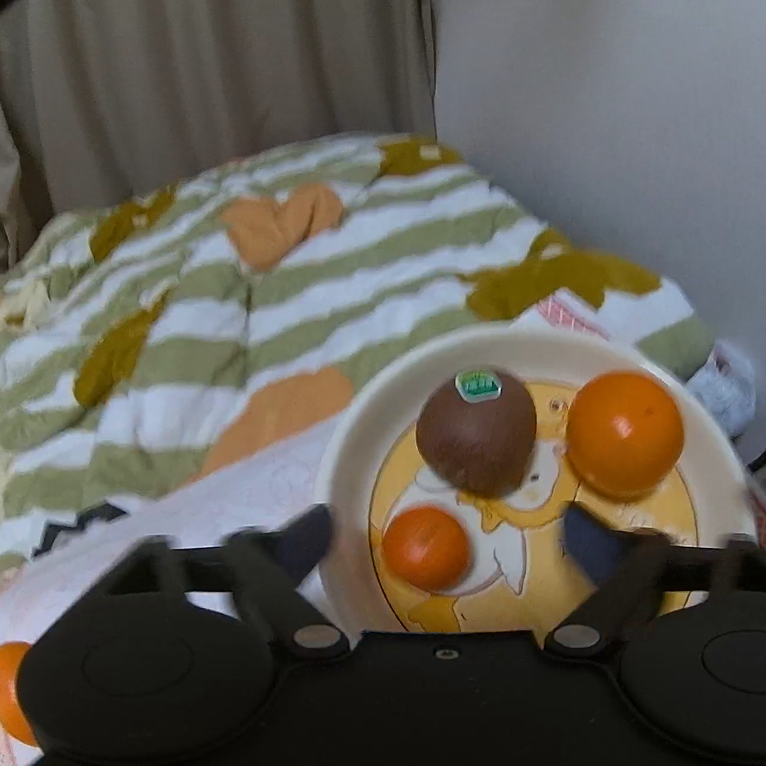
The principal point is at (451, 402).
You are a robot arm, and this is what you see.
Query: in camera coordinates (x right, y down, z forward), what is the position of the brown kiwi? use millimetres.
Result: 12, 13, 184
